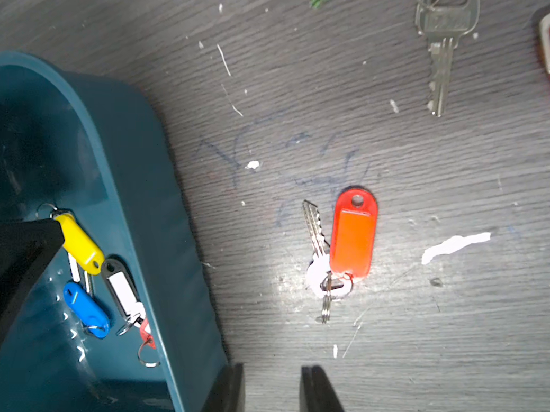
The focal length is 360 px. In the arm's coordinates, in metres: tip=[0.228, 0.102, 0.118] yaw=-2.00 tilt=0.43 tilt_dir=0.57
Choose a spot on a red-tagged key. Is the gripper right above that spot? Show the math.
Red-tagged key: at (352, 234)
Spot straight below the gripper: (356, 235)
Error right in the picture ~ -0.001 m
Error up in the picture ~ 0.000 m
Picture right, in the arm's axes = (cos(yaw), sin(yaw)) = (cos(-2.00), sin(-2.00)) = (-0.416, -0.909)
Picture up, in the arm's axes = (-sin(yaw), cos(yaw)) = (0.909, -0.416)
Move = error right * picture right + error up * picture up = -0.001 * (-0.416, -0.909) + 0.000 * (0.909, -0.416) = (0.000, 0.001) m
New position = tip + move = (0.228, 0.102) + (0.000, 0.001) = (0.228, 0.103) m
Length of the move = sqrt(0.000**2 + 0.001**2) = 0.001 m
Lined up (within 0.02 m)? 0.001 < 0.02, so yes
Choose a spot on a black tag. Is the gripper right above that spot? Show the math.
Black tag: at (121, 289)
Spot straight below the gripper: (356, 235)
Error right in the picture ~ -0.160 m
Error up in the picture ~ -0.059 m
Picture right, in the arm's axes = (cos(yaw), sin(yaw)) = (cos(-2.00), sin(-2.00)) = (-0.416, -0.909)
Picture up, in the arm's axes = (-sin(yaw), cos(yaw)) = (0.909, -0.416)
Move = error right * picture right + error up * picture up = -0.160 * (-0.416, -0.909) + (-0.059) * (0.909, -0.416) = (0.013, 0.170) m
New position = tip + move = (0.228, 0.102) + (0.013, 0.170) = (0.241, 0.272) m
Length of the move = sqrt(0.013**2 + 0.170**2) = 0.170 m
Lined up (within 0.02 m)? 0.170 >= 0.02, so no
